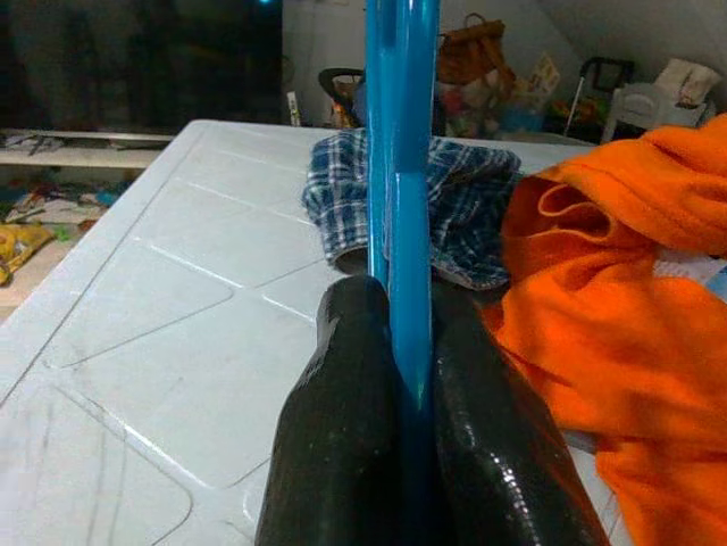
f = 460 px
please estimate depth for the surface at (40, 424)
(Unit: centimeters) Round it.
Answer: 20 cm
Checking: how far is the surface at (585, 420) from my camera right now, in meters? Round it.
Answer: 0.19 m
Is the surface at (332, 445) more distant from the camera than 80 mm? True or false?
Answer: False
